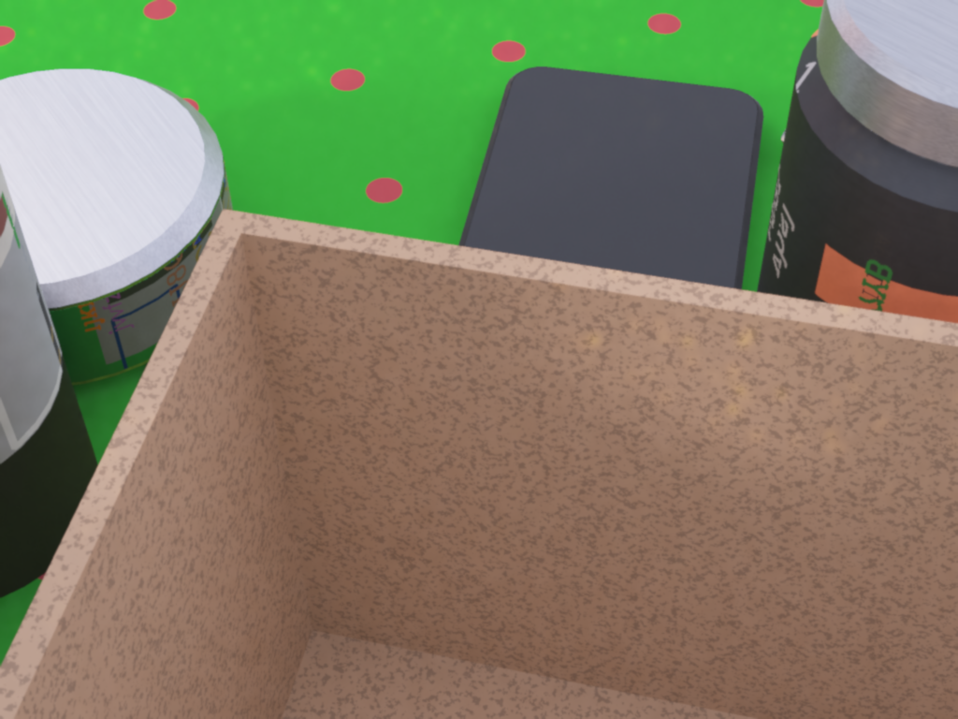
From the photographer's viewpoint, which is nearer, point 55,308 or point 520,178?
point 55,308

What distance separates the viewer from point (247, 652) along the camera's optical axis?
0.924 feet

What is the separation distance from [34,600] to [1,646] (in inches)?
5.66

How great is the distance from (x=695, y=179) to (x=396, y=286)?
0.187 m

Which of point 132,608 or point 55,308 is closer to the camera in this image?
point 132,608

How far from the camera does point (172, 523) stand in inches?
9.07

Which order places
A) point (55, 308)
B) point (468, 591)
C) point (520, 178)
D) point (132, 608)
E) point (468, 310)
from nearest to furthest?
point (132, 608)
point (468, 310)
point (468, 591)
point (55, 308)
point (520, 178)

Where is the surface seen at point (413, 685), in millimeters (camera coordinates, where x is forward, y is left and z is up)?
(319, 14, -67)

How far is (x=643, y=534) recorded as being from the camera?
275 mm

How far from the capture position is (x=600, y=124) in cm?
42.4

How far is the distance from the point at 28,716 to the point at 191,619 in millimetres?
57

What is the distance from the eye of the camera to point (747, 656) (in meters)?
0.297

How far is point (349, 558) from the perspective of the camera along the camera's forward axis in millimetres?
303

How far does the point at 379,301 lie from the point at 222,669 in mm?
73

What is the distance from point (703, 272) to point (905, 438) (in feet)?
0.497

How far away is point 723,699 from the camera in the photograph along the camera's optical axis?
0.311m

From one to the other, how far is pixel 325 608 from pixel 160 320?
0.090 meters

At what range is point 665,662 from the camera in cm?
30.5

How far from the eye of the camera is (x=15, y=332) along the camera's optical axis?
0.299 m

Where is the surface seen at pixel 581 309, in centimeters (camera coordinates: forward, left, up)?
(23.5, -1.5, 0.8)

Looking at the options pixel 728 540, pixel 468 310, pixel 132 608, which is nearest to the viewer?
pixel 132 608

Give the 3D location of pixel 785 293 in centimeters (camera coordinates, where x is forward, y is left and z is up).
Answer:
(28.7, -5.7, 1.2)
